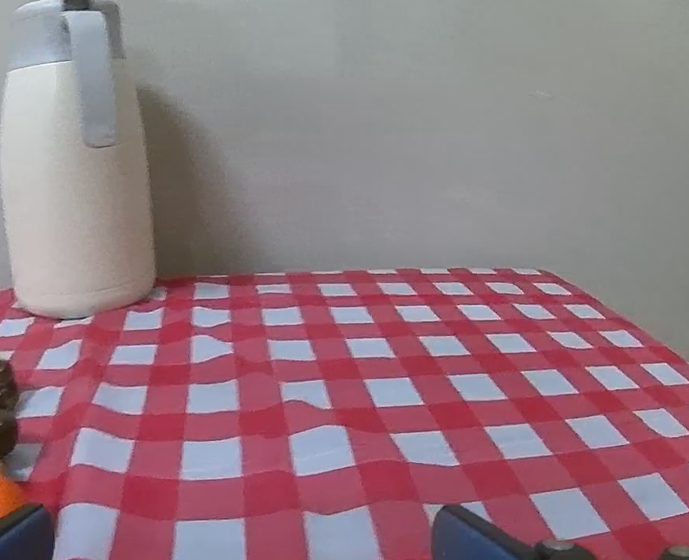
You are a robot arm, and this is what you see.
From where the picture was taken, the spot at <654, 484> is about 26.4 centimetres away.
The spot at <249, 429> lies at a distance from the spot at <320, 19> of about 42.1 centimetres.
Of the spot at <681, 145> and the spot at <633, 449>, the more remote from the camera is the spot at <681, 145>.
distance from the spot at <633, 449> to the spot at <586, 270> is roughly 43.2 centimetres
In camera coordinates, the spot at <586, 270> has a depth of 69.2 centimetres.
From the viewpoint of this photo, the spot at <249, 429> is 30.0 centimetres away.
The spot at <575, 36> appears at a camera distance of 60.4 centimetres.
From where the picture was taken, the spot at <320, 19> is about 54.4 centimetres away.
